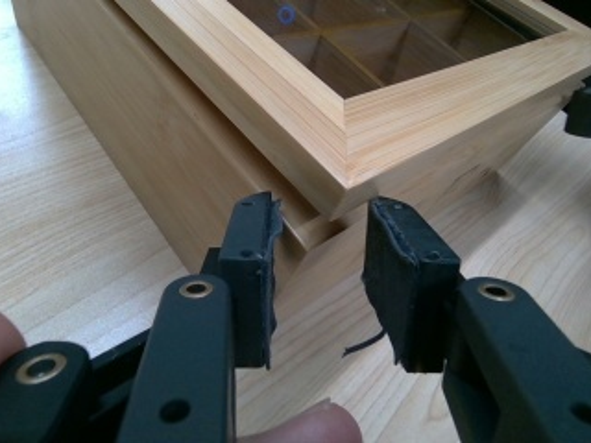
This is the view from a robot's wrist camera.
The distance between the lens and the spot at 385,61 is 8.7 in.
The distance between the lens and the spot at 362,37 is 7.7 in.
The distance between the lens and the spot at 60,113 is 7.7 in.
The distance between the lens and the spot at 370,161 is 3.5 in.
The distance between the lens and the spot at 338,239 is 4.2 in.
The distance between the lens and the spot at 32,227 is 6.2 in.
